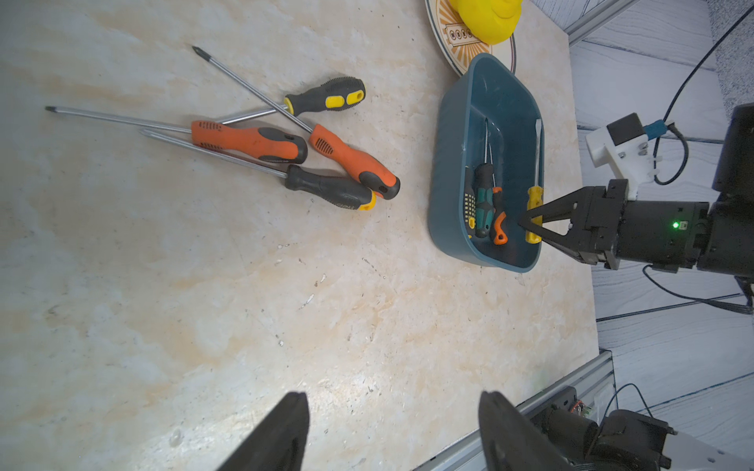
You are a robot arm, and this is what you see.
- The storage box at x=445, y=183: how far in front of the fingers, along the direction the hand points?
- 241 mm
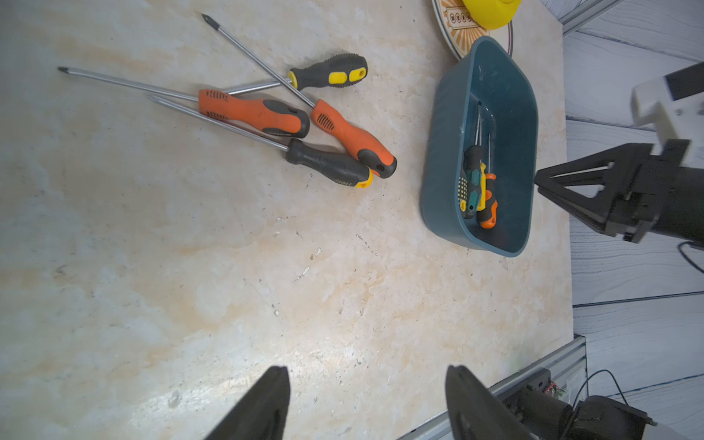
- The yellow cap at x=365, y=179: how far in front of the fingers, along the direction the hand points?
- 181 mm
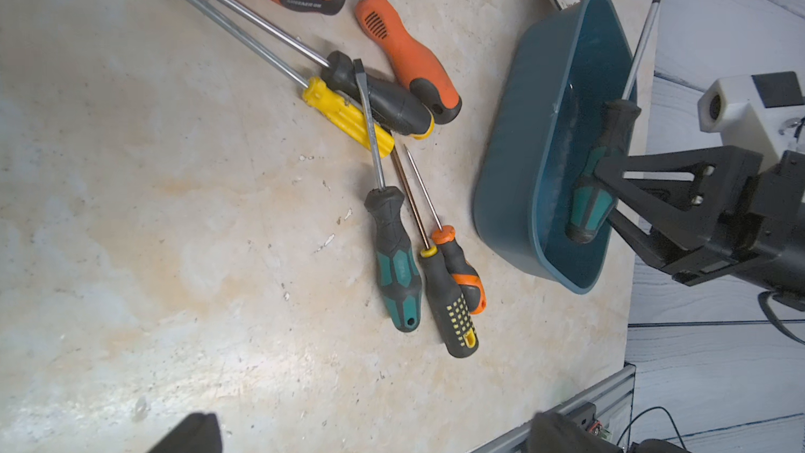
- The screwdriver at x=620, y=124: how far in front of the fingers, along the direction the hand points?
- 226 mm
